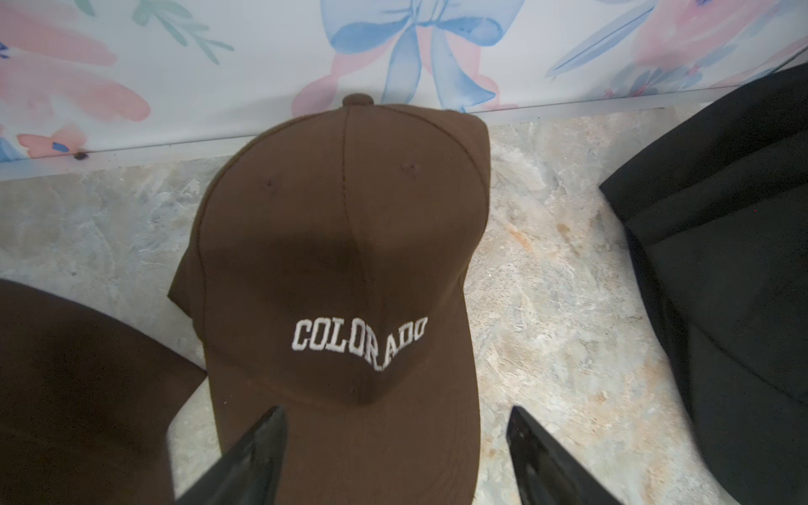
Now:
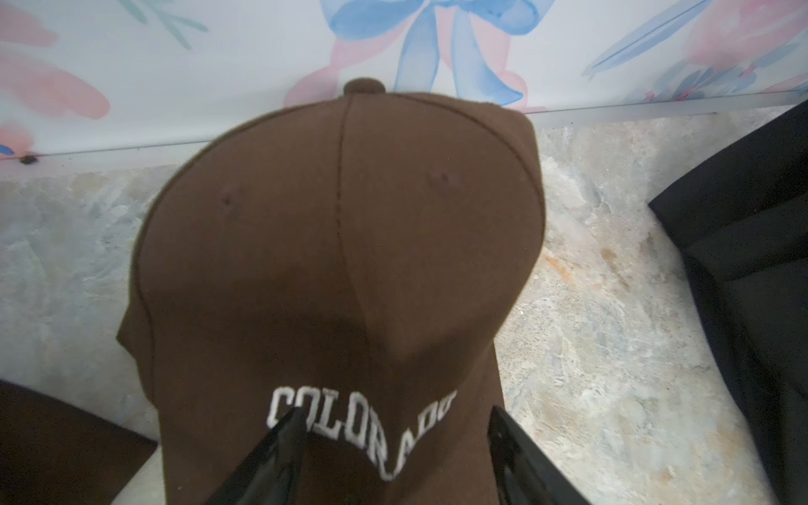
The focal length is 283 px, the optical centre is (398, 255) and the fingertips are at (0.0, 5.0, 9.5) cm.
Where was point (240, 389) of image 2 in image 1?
[271, 323]
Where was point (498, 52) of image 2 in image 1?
[471, 60]
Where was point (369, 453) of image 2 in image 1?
[366, 357]
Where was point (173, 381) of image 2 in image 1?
[224, 317]
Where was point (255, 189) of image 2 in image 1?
[287, 175]
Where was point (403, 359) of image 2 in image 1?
[390, 291]
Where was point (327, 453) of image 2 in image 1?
[336, 362]
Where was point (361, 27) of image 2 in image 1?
[356, 43]
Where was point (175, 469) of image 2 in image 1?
[223, 388]
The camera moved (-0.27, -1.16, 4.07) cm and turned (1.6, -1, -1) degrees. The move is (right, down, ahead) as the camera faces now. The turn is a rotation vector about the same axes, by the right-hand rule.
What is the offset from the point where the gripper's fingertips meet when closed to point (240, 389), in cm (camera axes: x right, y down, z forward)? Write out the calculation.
In image 1: (271, 323)
Lens distortion: small
With the camera's turn undone = (271, 323) rotated by (-1.6, 1, 1) degrees = (275, 329)
Parallax in y = 329 - 389 = -60 px
Pixels from centre = 329 - 255 = 74 px
Depth = (focal length · move down - pixels from centre · move ahead) / parallax = (283 · (-1.16) - 74 · 4.07) / (-60) = (-328.28 - 301.18) / (-60) = -629.46 / (-60) = 10.5 cm
Right of the camera ≈ -5.8 cm
Down from the camera ≈ 4.7 cm
From the fingertips = (right, down, depth) - fingertips = (-5.8, 4.7, 10.5) - (0.0, 5.0, 9.5) = (-5.8, -0.3, 1.0) cm
Between the fingers? no
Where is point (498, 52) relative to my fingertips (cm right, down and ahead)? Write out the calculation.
In image 1: (471, 60)
Lens distortion: small
With the camera's turn undone = (471, 60) rotated by (-1.6, 1, 1) degrees = (478, 72)
Parallax in x = 478 - 498 = -20 px
Pixels from centre = 478 - 398 = 80 px
Depth = (focal length · move right - pixels from centre · move ahead) / parallax = (283 · (-0.27) - 80 · 4.07) / (-20) = (-76.41 - 325.6) / (-20) = -402.01 / (-20) = 20.1 cm
Right of the camera ≈ 7.2 cm
Down from the camera ≈ -13.6 cm
From the fingertips = (right, down, depth) - fingertips = (7.2, -13.6, 20.1) - (0.0, 5.0, 9.5) = (7.2, -18.6, 10.6) cm
Between the fingers? no
